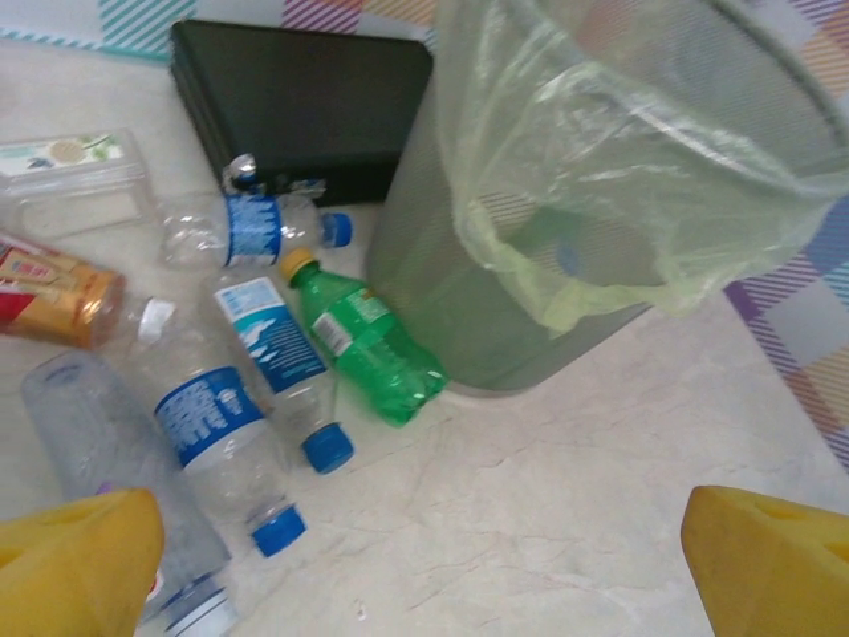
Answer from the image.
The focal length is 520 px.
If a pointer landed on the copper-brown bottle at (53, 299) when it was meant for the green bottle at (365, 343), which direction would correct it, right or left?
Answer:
right
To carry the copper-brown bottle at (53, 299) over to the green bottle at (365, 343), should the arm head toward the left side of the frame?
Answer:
no
